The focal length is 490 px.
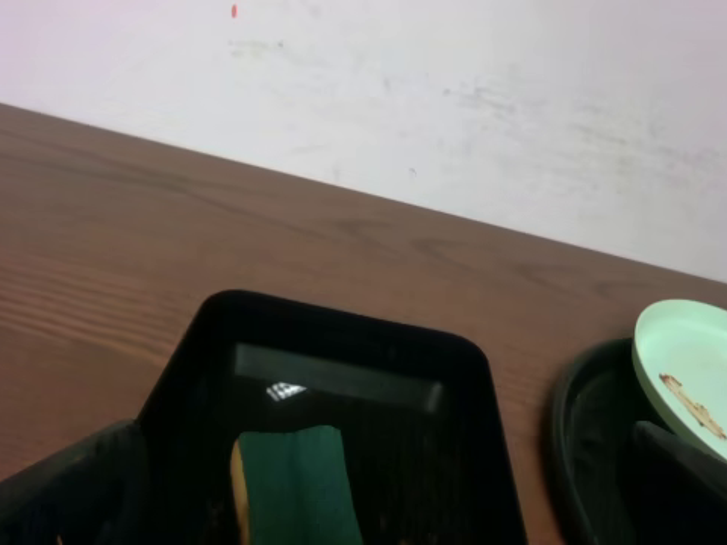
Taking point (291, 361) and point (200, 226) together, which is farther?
point (200, 226)

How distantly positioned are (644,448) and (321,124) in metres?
0.51

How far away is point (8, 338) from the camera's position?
304 millimetres

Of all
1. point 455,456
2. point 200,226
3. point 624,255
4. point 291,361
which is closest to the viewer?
point 455,456

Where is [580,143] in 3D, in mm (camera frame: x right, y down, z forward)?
(241, -144, 535)

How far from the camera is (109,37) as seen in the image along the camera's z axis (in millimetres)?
522

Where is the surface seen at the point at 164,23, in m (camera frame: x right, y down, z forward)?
(-0.204, -0.256, 0.510)

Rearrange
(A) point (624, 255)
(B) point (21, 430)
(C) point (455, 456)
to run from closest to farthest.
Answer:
1. (B) point (21, 430)
2. (C) point (455, 456)
3. (A) point (624, 255)

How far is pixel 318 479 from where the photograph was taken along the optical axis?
0.23m

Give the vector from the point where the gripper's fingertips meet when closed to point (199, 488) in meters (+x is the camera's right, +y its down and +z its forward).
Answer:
(-0.085, 0.074, 0.153)

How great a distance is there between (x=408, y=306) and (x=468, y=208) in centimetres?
21.5

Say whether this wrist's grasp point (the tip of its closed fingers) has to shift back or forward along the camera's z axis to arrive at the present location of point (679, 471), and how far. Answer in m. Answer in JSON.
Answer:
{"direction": "back", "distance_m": 0.020}

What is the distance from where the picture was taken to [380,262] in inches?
18.49

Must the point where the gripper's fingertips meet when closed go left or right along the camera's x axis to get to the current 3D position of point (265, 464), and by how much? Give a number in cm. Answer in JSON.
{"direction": "left", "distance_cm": 4.9}

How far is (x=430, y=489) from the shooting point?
275mm

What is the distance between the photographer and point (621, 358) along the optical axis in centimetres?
40.9

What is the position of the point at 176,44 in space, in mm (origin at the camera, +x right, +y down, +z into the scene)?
(-195, -238, 519)

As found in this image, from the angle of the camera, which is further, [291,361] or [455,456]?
[291,361]

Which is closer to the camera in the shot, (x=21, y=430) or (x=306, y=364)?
(x=21, y=430)

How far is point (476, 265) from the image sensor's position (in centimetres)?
50.8

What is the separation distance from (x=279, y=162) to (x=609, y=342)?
0.40 meters

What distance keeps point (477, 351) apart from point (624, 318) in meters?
0.25

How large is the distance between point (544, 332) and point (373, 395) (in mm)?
190

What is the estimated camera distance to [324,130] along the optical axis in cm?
55.2

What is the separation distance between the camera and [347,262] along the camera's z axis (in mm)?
457

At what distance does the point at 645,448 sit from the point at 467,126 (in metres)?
0.49

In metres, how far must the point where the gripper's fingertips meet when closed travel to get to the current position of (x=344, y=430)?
0.21
